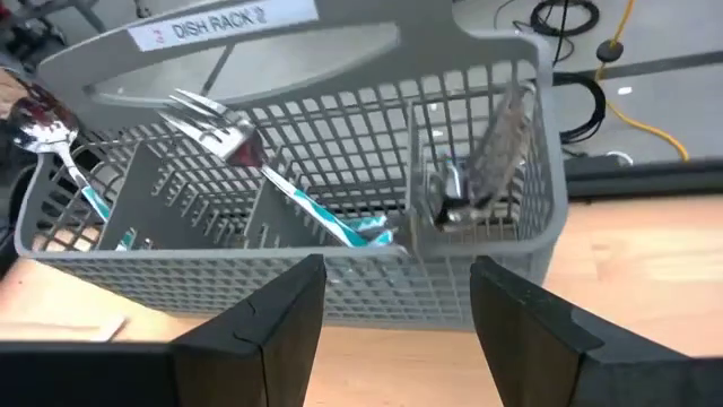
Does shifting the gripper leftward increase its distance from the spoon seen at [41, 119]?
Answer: no
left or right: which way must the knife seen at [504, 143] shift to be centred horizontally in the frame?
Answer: left
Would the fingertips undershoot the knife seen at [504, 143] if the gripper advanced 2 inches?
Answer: yes
